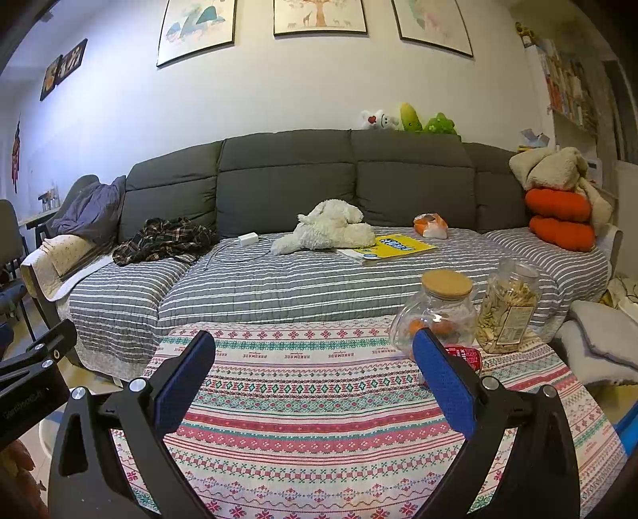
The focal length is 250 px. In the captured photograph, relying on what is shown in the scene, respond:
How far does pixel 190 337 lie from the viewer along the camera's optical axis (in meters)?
0.417

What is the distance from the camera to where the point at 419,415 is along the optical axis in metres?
0.250

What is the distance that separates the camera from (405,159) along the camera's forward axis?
927 mm

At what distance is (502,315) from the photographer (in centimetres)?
31.1

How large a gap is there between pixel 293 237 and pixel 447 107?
1.136 m

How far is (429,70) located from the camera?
91.9cm

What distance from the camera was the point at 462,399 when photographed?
61 mm

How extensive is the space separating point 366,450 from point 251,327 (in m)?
0.302

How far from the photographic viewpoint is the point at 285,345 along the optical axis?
0.405 m

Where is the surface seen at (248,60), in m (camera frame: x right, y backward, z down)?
(-0.339, -0.917, -1.053)

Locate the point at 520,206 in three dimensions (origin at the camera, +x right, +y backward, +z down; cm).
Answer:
(100.4, -85.3, -28.0)

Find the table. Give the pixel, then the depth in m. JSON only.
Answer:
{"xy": [319, 399], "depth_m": 0.298}

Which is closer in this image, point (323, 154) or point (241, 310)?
point (241, 310)

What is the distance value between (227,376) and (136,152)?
139.0 cm

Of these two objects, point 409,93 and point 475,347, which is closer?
point 475,347

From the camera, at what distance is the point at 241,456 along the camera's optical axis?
0.213m

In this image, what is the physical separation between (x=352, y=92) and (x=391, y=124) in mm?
252

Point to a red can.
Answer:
(465, 355)

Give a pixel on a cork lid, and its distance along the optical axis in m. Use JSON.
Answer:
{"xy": [447, 283], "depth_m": 0.326}

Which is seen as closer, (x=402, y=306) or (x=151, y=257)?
(x=402, y=306)
